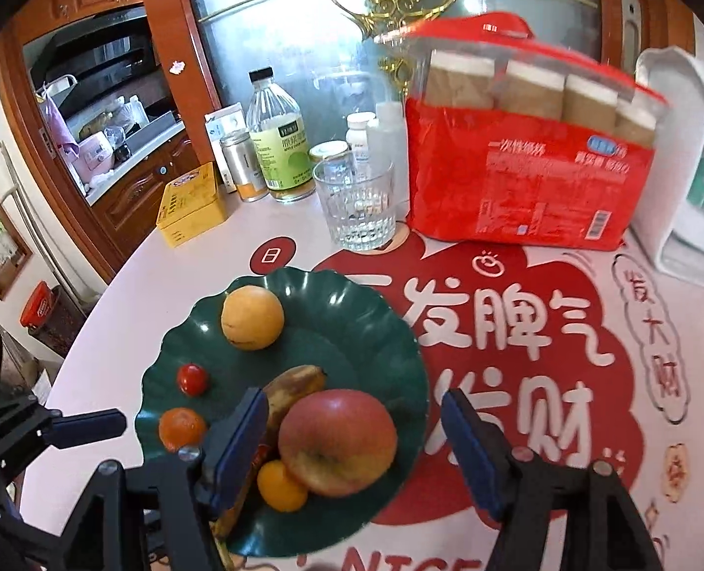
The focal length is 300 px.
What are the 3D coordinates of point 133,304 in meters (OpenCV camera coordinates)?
(-0.303, 0.019, 0.337)

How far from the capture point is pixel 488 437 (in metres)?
0.079

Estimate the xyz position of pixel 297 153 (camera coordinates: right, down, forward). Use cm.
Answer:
(-7.2, -17.9, 37.5)

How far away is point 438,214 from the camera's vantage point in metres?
0.293

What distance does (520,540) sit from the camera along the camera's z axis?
0.128 ft

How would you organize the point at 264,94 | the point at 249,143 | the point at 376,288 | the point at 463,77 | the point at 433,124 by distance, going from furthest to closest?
the point at 249,143 → the point at 264,94 → the point at 376,288 → the point at 433,124 → the point at 463,77

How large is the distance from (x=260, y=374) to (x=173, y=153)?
4.883 feet

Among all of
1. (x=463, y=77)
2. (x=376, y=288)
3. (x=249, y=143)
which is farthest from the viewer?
(x=249, y=143)

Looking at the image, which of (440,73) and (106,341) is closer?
(440,73)

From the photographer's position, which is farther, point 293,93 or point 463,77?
point 293,93

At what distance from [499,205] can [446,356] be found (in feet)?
0.513

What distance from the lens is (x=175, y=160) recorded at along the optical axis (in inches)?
49.02

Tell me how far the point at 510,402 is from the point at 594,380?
8.8cm

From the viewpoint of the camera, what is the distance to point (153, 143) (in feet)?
3.545

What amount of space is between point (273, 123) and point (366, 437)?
0.366 m

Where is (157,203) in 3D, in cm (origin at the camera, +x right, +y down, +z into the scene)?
(-91.9, -41.1, 118.2)

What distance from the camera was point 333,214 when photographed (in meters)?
0.309

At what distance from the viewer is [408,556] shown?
0.132 metres

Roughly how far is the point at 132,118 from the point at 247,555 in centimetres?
167.5

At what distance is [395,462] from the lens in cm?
16.0

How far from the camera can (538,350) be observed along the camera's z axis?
0.711ft

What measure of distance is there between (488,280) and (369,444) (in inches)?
8.03

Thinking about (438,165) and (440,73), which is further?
(438,165)
